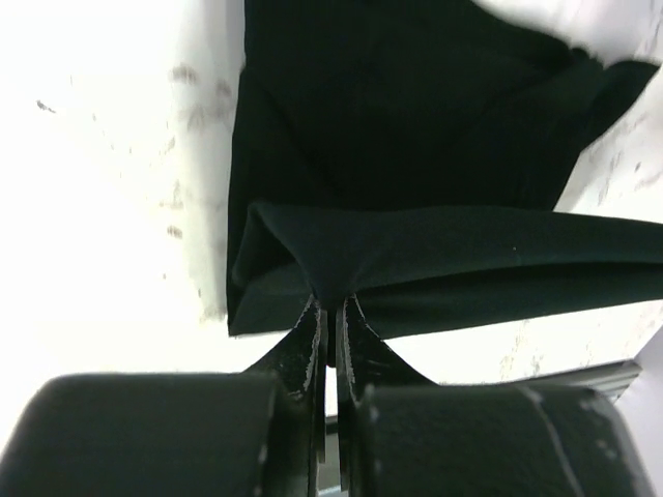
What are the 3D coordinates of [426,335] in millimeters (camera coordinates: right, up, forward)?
(91, -87, 412)

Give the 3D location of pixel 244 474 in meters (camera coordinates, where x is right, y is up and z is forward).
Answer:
(-0.007, -0.017, 0.030)

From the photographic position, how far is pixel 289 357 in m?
0.086

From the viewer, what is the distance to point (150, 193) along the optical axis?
0.228 m

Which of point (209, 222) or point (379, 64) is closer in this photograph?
point (379, 64)

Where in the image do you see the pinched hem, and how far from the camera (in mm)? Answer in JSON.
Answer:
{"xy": [332, 285], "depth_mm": 143}

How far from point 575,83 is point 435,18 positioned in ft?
0.393

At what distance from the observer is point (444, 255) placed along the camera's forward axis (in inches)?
7.90

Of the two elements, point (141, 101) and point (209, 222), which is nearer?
point (141, 101)

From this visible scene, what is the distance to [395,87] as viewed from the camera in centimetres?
24.0

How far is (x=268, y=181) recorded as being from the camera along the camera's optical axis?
0.242 metres

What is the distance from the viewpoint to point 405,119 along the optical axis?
0.254 metres

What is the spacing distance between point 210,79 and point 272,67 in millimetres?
33

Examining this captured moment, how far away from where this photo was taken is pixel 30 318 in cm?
24.2

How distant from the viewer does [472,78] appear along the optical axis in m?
0.257

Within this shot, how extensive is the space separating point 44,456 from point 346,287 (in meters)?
0.118

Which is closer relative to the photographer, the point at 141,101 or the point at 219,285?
the point at 141,101

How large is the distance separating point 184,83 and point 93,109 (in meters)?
0.045
